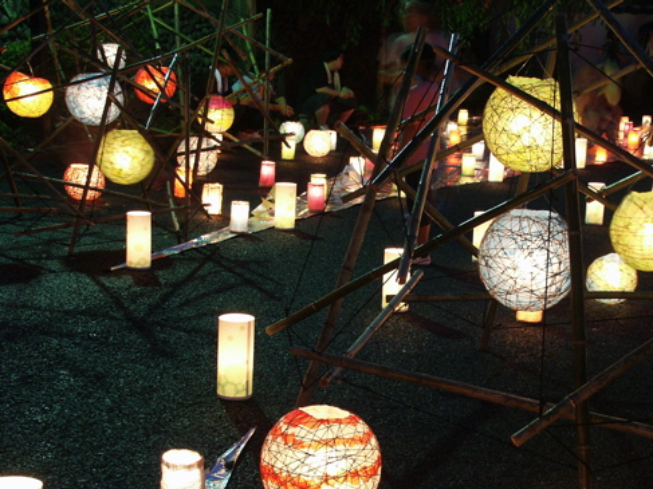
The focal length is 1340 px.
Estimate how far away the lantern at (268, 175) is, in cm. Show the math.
Opposite edges: (268, 160), (266, 188)
True size: about 23.1 cm
Size in pixels = sqrt((268 - 266)^2 + (188 - 160)^2) = 28 px
Depth = focal length * true size / size in pixels = 1340 * 23.1 / 28 = 1105.5 cm
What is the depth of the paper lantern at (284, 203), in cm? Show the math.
Opposite edges: (286, 182), (285, 229)
True size: about 31.8 cm
Size in pixels = sqrt((286 - 285)^2 + (229 - 182)^2) = 47 px
Depth = focal length * true size / size in pixels = 1340 * 31.8 / 47 = 906.6 cm
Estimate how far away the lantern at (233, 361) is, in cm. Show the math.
Opposite edges: (236, 312), (233, 400)
True size: about 32.5 cm
Size in pixels = sqrt((236 - 233)^2 + (400 - 312)^2) = 88 px
Depth = focal length * true size / size in pixels = 1340 * 32.5 / 88 = 494.9 cm
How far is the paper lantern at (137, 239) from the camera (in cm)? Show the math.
Opposite edges: (139, 210), (138, 269)
True size: about 32.0 cm
Size in pixels = sqrt((139 - 138)^2 + (269 - 210)^2) = 59 px
Depth = focal length * true size / size in pixels = 1340 * 32.0 / 59 = 726.8 cm
